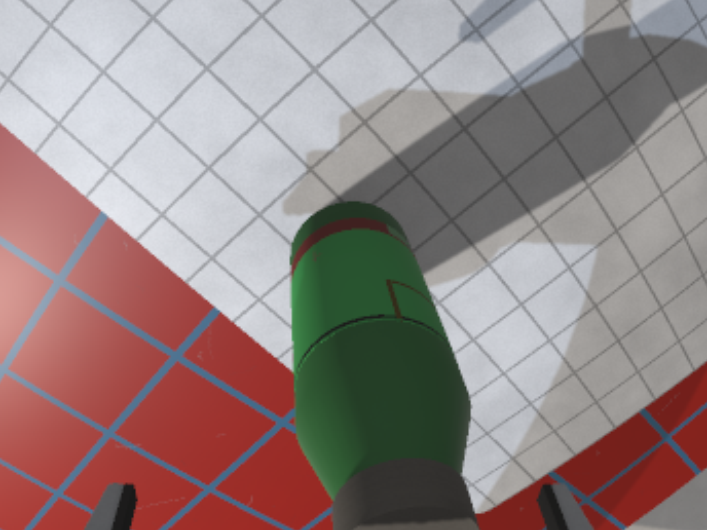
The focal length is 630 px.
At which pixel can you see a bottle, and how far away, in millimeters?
[379,401], 134 millimeters

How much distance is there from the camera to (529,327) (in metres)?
0.257

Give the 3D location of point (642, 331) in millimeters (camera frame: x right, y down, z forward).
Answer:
(131, 28, 265)

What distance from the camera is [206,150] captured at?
209 mm

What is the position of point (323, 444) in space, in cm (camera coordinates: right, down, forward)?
(-0.6, 4.0, 13.6)

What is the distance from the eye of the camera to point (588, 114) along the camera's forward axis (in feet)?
0.709

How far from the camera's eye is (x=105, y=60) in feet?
0.625

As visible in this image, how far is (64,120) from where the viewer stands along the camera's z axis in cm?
19.7

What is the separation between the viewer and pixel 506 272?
243mm

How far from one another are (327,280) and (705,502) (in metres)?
0.560

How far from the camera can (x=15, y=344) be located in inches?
9.32

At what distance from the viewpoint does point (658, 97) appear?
0.215 m
